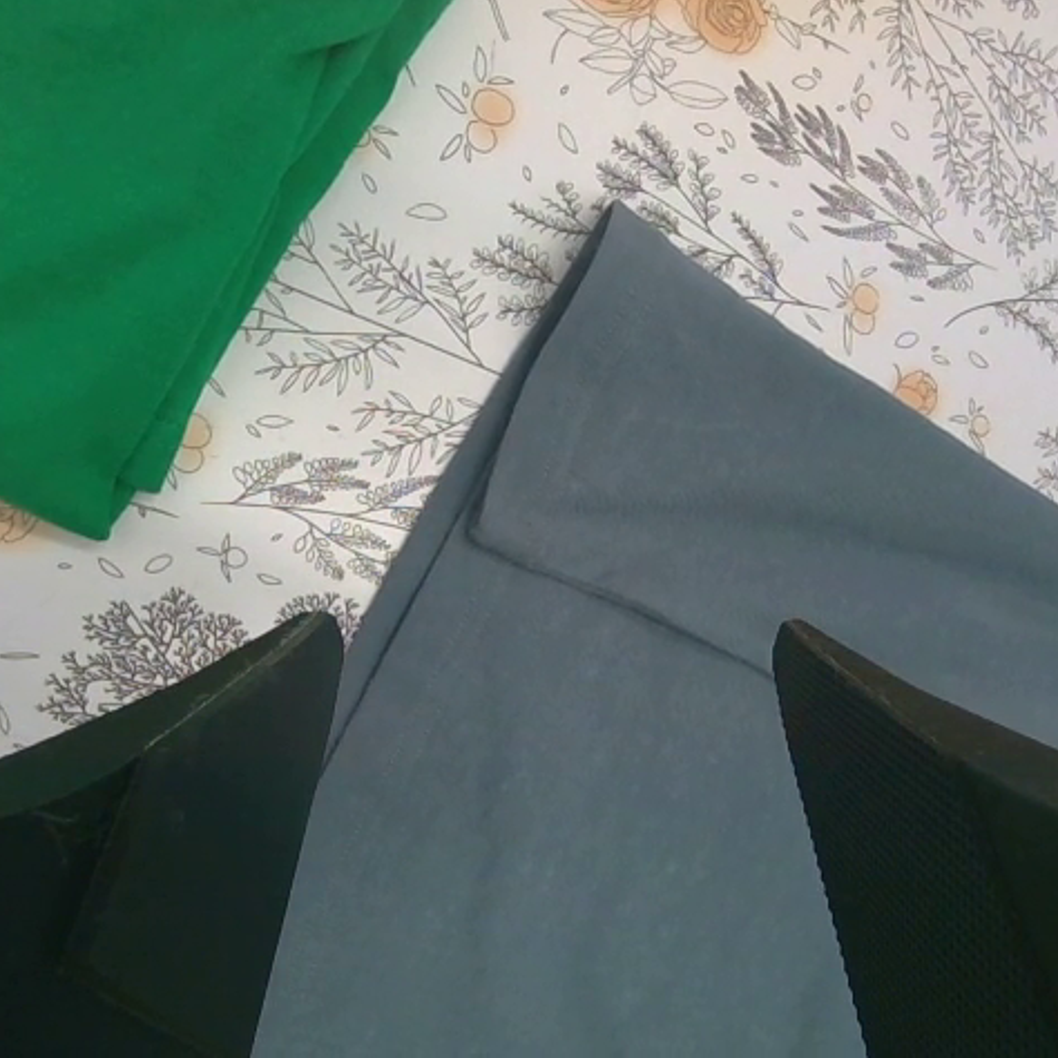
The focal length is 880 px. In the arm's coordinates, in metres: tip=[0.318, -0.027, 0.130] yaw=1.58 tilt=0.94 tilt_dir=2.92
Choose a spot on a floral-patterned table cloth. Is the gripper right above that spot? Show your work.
Floral-patterned table cloth: at (1005, 197)
Spot straight below the gripper: (437, 600)
Offset right in the picture ≈ 0.203 m
Offset up in the picture ≈ 0.145 m
Picture right, in the arm's axes = (cos(yaw), sin(yaw)) = (cos(1.58), sin(1.58)) = (-0.009, 1.000)
Picture up, in the arm's axes = (-sin(yaw), cos(yaw)) = (-1.000, -0.009)
Move = offset right * picture right + offset up * picture up = 0.203 * (-0.009, 1.000) + 0.145 * (-1.000, -0.009) = (-0.147, 0.202) m
Target = tip + move = (0.318, -0.027) + (-0.147, 0.202) = (0.171, 0.175) m
Distance to move = sqrt((-0.147)^2 + 0.202^2) = 0.250 m
Lined up (within 0.02 m)? 0.250 >= 0.02, so no
